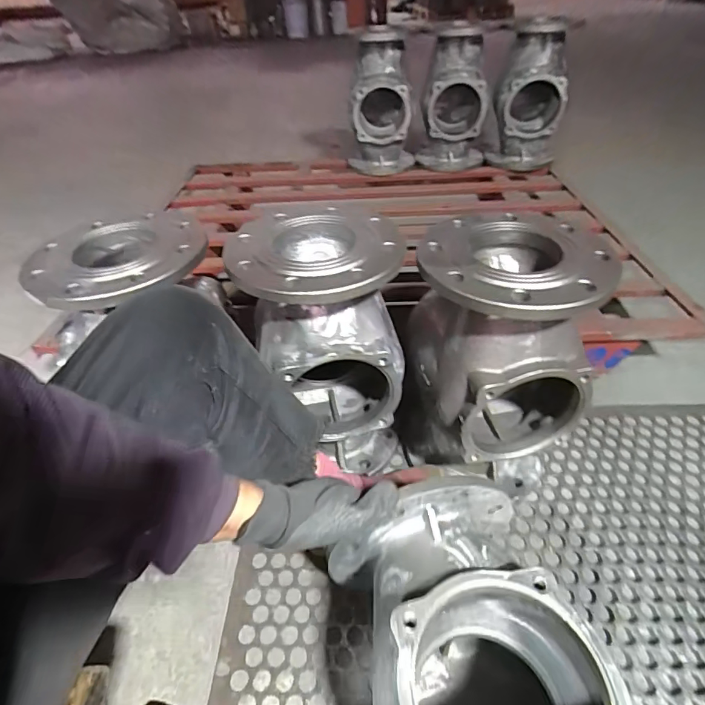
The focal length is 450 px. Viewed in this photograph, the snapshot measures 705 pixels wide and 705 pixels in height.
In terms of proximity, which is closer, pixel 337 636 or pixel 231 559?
pixel 337 636

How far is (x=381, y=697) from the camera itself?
1.136 feet

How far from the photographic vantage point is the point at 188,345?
0.360 m

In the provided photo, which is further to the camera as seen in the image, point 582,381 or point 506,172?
point 506,172

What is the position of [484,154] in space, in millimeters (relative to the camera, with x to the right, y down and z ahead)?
(427, -641, 1437)

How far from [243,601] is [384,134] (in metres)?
1.379

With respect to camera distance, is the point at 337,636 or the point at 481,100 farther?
the point at 481,100

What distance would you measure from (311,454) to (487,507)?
20.9 cm

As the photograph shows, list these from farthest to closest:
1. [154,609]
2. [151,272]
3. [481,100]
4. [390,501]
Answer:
[481,100] → [154,609] → [151,272] → [390,501]

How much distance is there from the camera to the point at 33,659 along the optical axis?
0.938 feet

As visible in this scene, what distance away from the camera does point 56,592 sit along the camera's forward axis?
0.962ft

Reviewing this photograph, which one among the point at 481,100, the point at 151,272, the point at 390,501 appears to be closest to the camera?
the point at 390,501

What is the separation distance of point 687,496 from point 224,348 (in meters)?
0.702

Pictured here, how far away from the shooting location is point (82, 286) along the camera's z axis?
0.491 meters

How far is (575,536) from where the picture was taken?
0.620 metres

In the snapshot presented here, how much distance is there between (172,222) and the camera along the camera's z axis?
1.992 ft

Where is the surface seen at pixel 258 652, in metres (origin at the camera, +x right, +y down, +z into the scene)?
(-0.114, 0.361, 0.536)

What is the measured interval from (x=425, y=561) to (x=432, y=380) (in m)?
0.216

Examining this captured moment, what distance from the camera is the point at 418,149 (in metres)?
1.454

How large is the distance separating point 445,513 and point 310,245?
14.55 inches

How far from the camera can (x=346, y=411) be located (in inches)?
26.48

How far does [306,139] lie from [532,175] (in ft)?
5.430

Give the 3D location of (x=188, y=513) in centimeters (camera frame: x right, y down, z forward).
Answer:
(-11.3, 11.0, 30.5)
